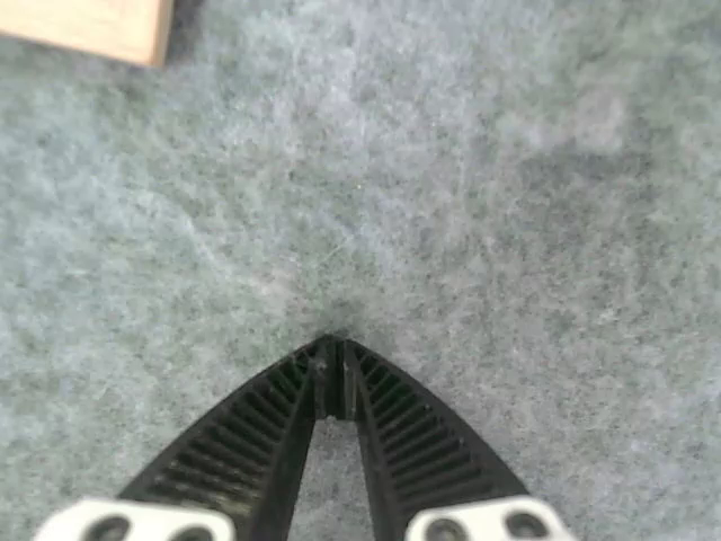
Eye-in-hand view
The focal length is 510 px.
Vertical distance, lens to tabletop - 4.4 in
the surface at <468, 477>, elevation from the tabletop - 1.5 in
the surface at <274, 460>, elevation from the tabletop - 1.3 in
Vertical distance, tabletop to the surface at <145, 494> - 1.6 in
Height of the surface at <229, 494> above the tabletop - 1.6 in
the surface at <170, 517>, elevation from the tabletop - 1.9 in
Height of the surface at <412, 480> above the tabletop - 1.6 in
